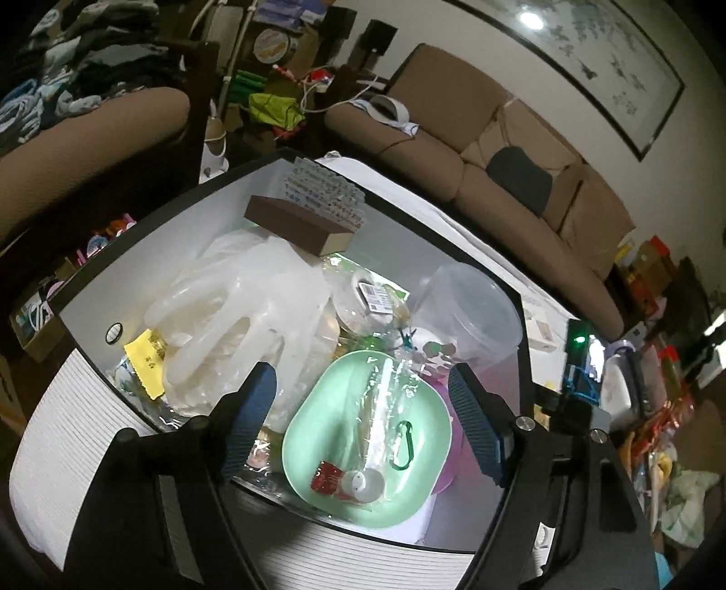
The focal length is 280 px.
So how far away from us is pixel (369, 507) in this picture?
Answer:
approx. 167mm
dist pixel (339, 147) to pixel (369, 507)?
Answer:
approx. 1155mm
Estimate how far from the lens pixel (236, 160) is.
Answer:
approx. 1115mm
I want to know how far pixel (236, 160) is from pixel (430, 231).
Answer:
approx. 1186mm
Give me the range from the camera to pixel (339, 147).
Answer:
approx. 1035mm
Under 90mm from the camera, pixel (213, 203)? (yes/no)
Answer:
no
depth from camera for pixel (372, 256)
Answer:
approx. 333mm
Please report the distance between the lens and pixel (430, 231).
Answer:
approx. 297mm
